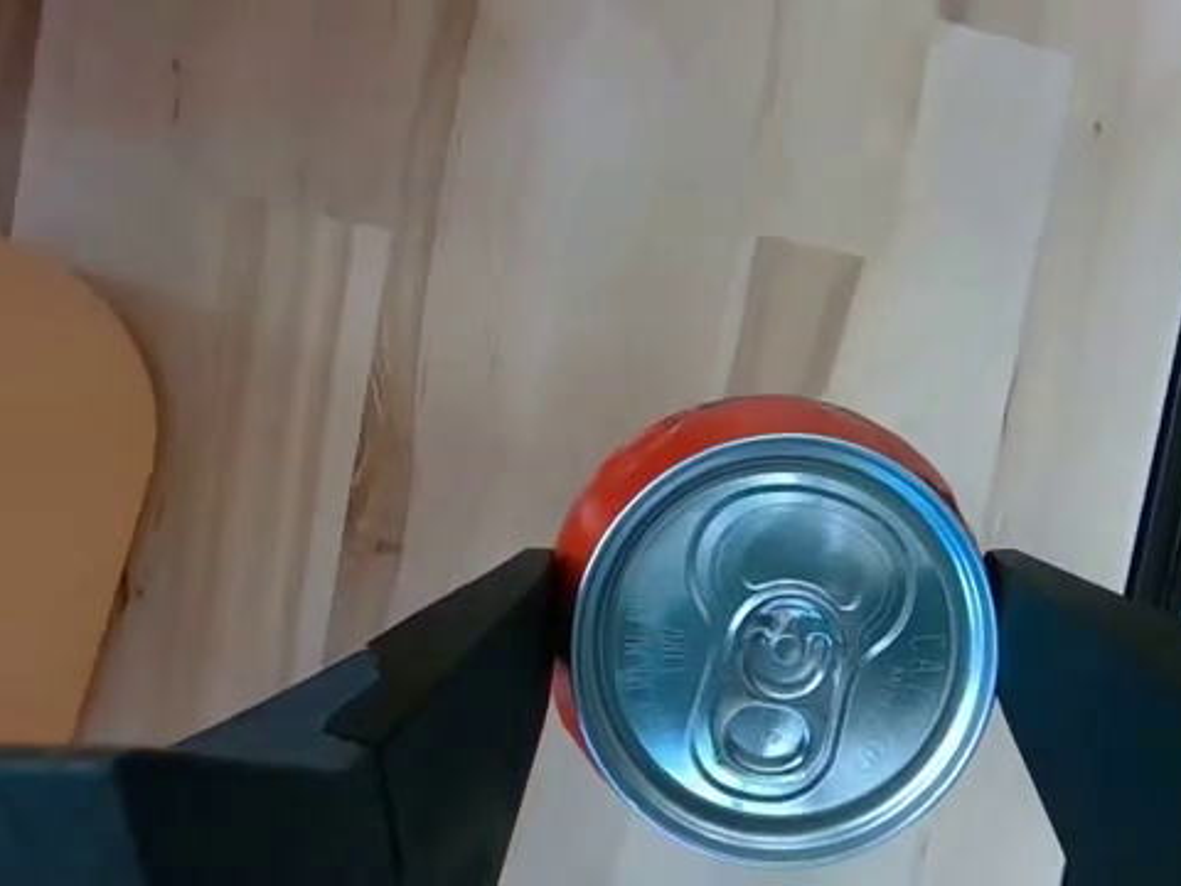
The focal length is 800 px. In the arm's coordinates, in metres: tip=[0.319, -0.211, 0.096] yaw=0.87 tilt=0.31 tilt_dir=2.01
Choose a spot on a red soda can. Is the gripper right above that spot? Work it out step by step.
Red soda can: pixel (778, 646)
Where the gripper would land: (782, 588)
Gap right in the image ≈ -0.004 m
Gap up in the image ≈ -0.003 m
Image right, in the arm's axes = (cos(yaw), sin(yaw)) = (cos(0.87), sin(0.87)) = (0.645, 0.764)
Image up, in the arm's axes = (-sin(yaw), cos(yaw)) = (-0.764, 0.645)
Move = gap right * image right + gap up * image up = -0.004 * (0.645, 0.764) + (-0.003) * (-0.764, 0.645) = (0.000, -0.005) m
Target = tip + move = (0.319, -0.211) + (0.000, -0.005) = (0.319, -0.216) m
Distance to move = sqrt(0.000^2 + (-0.005)^2) = 0.005 m
Lined up (within 0.02 m)? 0.005 < 0.02, so yes
